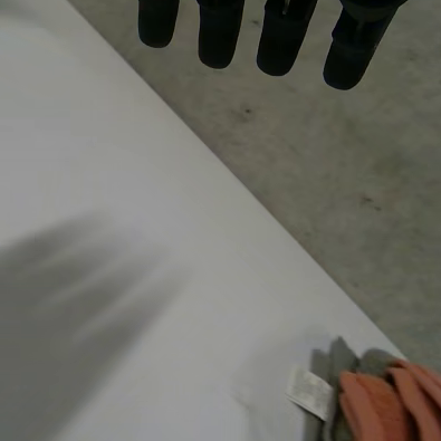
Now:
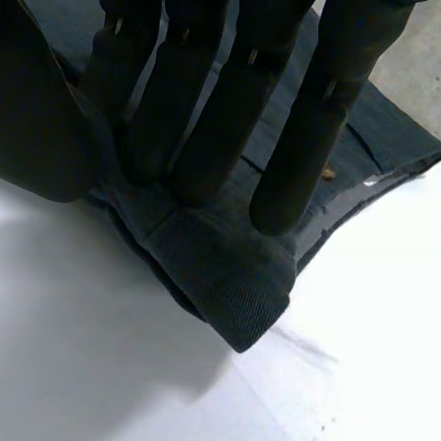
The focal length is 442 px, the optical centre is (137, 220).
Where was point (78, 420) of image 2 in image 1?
out of view
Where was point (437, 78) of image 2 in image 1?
[188, 72]
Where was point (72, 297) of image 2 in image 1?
out of view
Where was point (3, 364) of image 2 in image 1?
out of view
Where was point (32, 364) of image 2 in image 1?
out of view
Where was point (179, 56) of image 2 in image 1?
out of view
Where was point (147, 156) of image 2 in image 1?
out of view
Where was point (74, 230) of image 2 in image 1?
out of view
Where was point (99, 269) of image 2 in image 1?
out of view
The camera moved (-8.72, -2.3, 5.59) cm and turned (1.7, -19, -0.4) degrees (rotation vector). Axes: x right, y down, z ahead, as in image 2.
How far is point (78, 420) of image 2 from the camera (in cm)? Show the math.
Match in image 1: out of view, so can't triangulate
Depth by eye ≈ 12.4 cm
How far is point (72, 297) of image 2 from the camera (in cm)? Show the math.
Match in image 1: out of view, so can't triangulate
Depth by eye ≈ 14.9 cm
